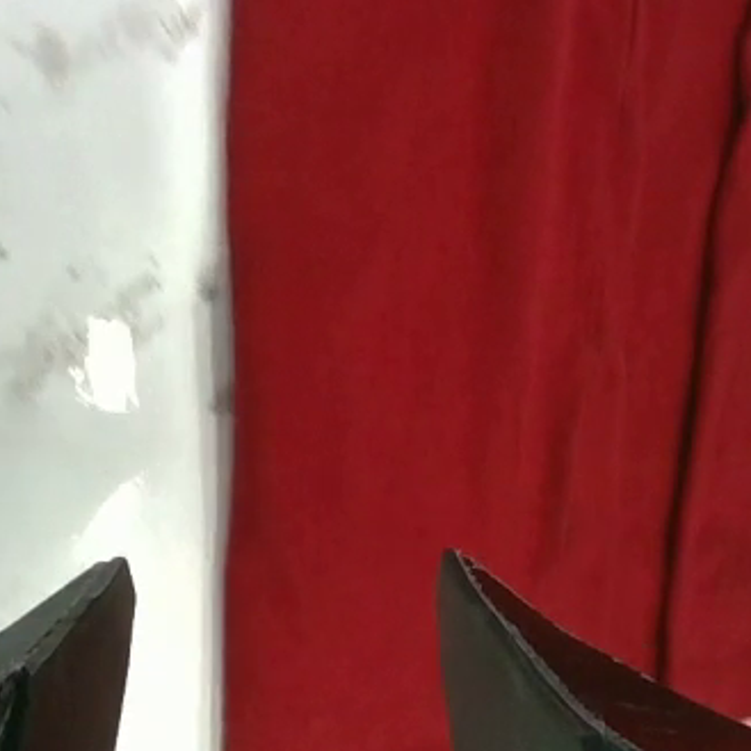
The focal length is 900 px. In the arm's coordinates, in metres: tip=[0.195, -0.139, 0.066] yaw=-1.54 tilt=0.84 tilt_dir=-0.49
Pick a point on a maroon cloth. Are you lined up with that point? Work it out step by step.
Maroon cloth: pixel (583, 179)
Going straight down, the gripper lands at: (154, 512)
Error right in the picture ≈ 0.119 m
Error up in the picture ≈ 0.078 m
Picture right, in the arm's axes = (cos(yaw), sin(yaw)) = (cos(-1.54), sin(-1.54)) = (0.031, -1.000)
Picture up, in the arm's axes = (-sin(yaw), cos(yaw)) = (1.000, 0.031)
Move = error right · picture right + error up · picture up = 0.119 · (0.031, -1.000) + 0.078 · (1.000, 0.031) = (0.082, -0.117) m
Goal = tip + move = (0.195, -0.139) + (0.082, -0.117) = (0.277, -0.256) m
Distance to move = √(0.082² + (-0.117)²) = 0.143 m
Lined up (within 0.02 m)? 0.143 ≥ 0.02, so no
